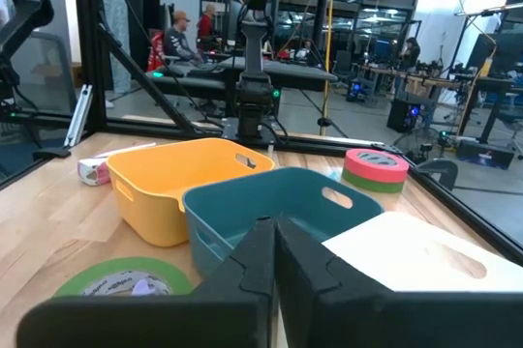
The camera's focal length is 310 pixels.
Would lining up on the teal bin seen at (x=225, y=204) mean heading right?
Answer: Nope.
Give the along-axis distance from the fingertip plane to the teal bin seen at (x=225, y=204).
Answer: 24.6 cm forward.
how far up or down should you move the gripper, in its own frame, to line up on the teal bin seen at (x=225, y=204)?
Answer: 11.0 cm down.
